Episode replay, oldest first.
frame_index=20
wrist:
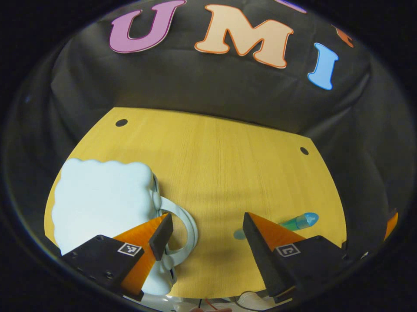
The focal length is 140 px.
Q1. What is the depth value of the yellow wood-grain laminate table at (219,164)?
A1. 42.4 cm.

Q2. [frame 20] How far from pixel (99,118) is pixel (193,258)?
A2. 84.9 cm.

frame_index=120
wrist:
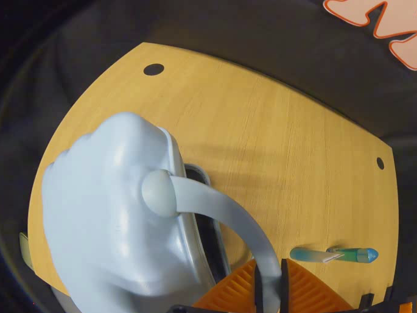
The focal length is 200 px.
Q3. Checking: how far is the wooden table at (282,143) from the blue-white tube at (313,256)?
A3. 30.2 cm.

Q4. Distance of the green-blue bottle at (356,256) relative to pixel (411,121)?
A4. 59.2 cm.

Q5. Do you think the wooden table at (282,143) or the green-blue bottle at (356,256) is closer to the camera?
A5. The green-blue bottle.

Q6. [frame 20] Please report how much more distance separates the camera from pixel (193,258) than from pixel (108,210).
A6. 8.1 cm.

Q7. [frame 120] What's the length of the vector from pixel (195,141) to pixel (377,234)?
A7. 62.1 cm.

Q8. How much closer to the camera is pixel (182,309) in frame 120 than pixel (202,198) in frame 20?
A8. 27.6 cm.

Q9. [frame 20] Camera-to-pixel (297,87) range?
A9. 43.0 cm.

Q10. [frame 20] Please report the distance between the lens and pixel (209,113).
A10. 58.0 cm.

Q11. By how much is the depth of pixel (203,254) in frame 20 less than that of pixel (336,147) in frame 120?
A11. 24.7 cm.

